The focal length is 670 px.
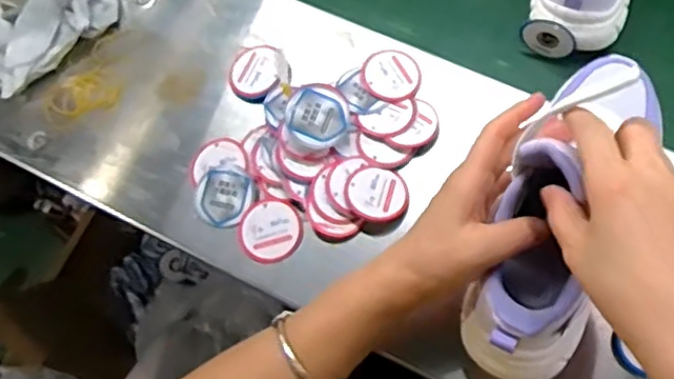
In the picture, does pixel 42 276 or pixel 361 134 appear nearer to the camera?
pixel 361 134

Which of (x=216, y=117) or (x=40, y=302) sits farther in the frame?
(x=40, y=302)

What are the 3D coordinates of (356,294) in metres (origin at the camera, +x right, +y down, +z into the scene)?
(0.014, 0.065, 0.429)

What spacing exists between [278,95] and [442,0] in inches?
6.98

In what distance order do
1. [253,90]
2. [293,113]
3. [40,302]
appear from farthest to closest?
1. [40,302]
2. [253,90]
3. [293,113]

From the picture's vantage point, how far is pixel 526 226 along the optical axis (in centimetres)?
40.3

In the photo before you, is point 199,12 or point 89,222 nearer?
point 199,12

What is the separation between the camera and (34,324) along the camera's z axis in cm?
96.6

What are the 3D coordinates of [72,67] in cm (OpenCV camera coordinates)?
(-22.9, -10.8, 63.1)

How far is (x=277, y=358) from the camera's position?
43.5cm

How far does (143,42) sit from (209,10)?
71mm

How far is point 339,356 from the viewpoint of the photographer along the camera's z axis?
437 millimetres

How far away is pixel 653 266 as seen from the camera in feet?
0.987

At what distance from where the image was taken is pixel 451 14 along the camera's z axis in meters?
0.597

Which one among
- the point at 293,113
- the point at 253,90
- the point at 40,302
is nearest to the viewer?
the point at 293,113

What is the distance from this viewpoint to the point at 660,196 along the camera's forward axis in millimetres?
312

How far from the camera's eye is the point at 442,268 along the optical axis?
1.327ft

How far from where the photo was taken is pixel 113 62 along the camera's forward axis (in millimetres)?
632

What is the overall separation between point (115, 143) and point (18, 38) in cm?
12.3

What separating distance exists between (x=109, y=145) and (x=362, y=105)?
0.723 feet

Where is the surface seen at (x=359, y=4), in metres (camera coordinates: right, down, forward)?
(0.021, -0.172, 0.620)

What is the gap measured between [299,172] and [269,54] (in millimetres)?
113

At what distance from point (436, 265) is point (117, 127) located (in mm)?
333
